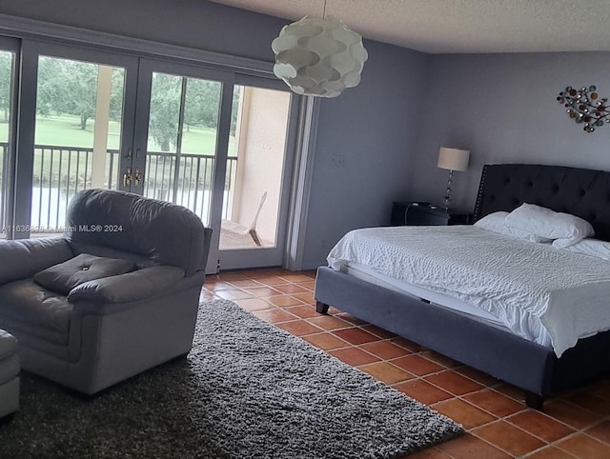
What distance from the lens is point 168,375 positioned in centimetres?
328

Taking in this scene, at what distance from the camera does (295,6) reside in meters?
4.69

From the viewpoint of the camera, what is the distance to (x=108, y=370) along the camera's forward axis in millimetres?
2943

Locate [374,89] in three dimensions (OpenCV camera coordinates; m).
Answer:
(0.70, -1.43, 6.16)

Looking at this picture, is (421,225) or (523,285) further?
(421,225)

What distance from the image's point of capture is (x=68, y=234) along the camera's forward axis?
12.1ft

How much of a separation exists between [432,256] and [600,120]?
2.19m

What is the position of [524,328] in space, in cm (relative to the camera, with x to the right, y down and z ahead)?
(125, 56, 345)

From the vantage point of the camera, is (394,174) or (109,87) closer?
(109,87)

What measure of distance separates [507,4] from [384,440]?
278 cm

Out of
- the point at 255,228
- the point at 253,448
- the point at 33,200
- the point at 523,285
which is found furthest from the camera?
the point at 255,228

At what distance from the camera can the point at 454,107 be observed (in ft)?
20.7

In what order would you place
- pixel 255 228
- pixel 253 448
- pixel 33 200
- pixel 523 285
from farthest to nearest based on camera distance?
pixel 255 228, pixel 33 200, pixel 523 285, pixel 253 448

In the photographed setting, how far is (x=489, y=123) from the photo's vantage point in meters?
5.96

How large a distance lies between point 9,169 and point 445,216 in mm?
3846

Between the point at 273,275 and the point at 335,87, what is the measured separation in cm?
330

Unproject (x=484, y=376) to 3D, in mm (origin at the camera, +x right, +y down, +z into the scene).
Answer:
(1146, 940, 3854)

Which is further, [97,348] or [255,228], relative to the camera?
[255,228]

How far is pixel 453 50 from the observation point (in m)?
6.10

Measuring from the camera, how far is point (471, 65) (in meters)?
6.11

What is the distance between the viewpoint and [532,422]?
3287mm

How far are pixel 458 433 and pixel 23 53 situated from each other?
375 cm

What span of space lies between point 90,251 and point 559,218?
140 inches
